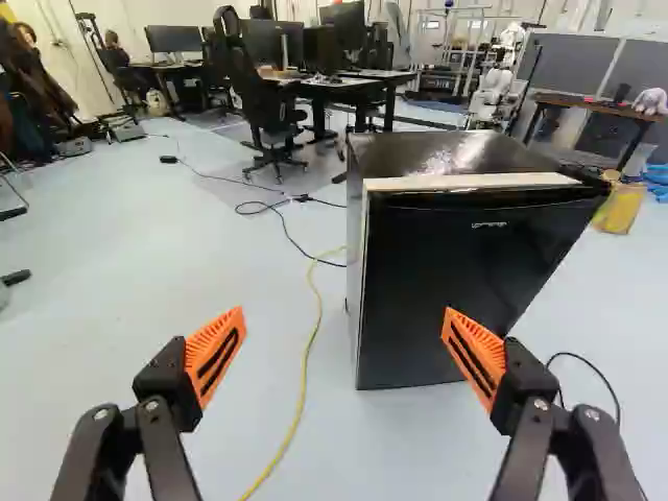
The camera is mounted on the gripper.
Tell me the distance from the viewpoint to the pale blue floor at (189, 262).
Maybe 149.9 cm.
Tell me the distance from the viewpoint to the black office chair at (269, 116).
Maybe 192.8 cm.
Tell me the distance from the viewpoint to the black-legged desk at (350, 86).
Maybe 161.2 cm.
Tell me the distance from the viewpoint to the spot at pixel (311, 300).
Maybe 126.5 cm.
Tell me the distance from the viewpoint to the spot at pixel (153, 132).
Maybe 395.8 cm.
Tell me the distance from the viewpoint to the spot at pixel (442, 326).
Maybe 69.3 cm.
